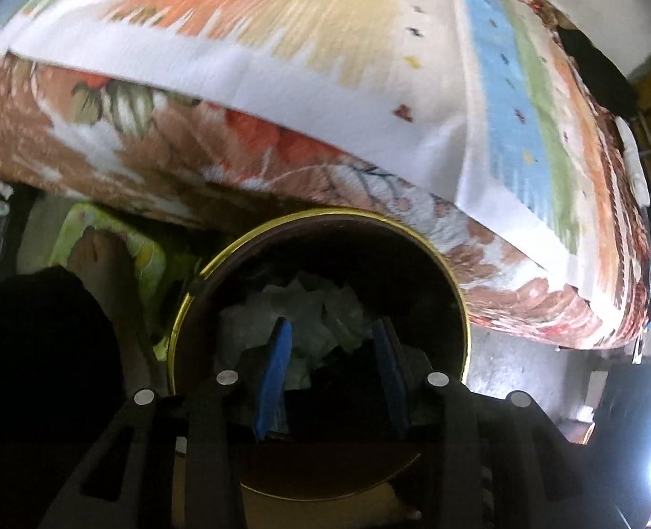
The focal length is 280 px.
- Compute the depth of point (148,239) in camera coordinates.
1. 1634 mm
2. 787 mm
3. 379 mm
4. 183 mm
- 3. 379 mm
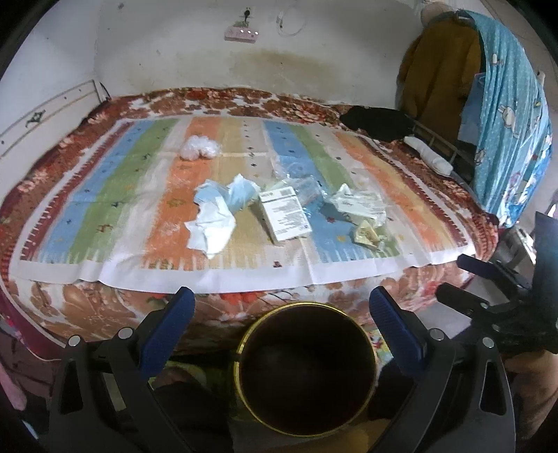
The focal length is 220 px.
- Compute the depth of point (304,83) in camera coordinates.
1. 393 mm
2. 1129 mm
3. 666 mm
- 2. 1129 mm
